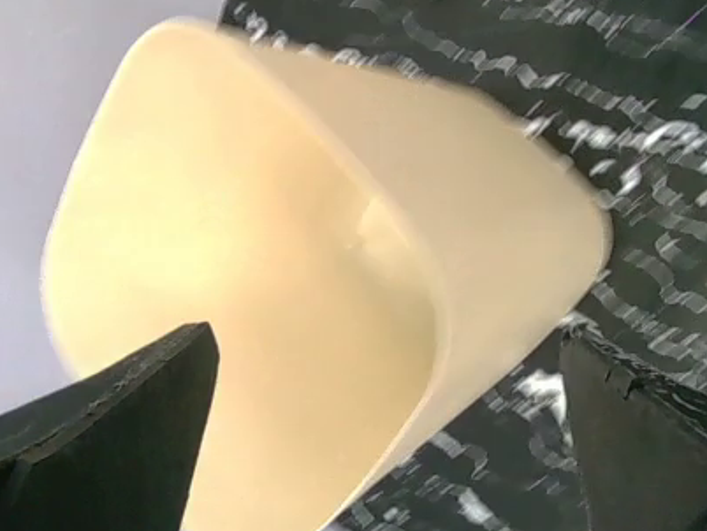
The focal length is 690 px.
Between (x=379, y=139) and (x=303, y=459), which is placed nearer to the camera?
(x=379, y=139)

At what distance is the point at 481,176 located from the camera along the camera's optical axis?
32.4cm

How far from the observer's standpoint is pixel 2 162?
1.786 ft

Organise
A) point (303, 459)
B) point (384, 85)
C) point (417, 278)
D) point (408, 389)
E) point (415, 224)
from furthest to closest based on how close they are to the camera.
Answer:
point (417, 278), point (408, 389), point (303, 459), point (384, 85), point (415, 224)

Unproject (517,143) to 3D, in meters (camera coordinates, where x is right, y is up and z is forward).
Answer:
(0.105, 0.078, 0.433)

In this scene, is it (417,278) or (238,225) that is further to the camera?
(417,278)

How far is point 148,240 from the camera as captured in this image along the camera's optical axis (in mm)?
395

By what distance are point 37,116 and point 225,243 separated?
223 millimetres

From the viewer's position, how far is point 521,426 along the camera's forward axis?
51.4cm

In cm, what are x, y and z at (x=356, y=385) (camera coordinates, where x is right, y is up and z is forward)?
(0.2, -7.9, 45.5)

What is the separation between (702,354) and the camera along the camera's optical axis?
1.404 feet

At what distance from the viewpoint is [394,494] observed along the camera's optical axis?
597 mm

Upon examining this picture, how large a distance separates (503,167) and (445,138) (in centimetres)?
4.8

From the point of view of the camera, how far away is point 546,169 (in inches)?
16.53

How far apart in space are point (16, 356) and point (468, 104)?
0.476 metres

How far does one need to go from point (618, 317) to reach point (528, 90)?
0.553 feet

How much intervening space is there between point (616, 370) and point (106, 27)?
544mm

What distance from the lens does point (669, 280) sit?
434 millimetres

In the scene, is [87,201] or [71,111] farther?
[71,111]

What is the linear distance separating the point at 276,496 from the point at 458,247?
0.544 feet

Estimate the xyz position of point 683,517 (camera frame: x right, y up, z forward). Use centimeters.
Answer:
(4.3, -3.3, 8.7)

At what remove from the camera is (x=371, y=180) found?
0.241 m

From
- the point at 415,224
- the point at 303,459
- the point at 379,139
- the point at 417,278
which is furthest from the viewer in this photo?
the point at 417,278
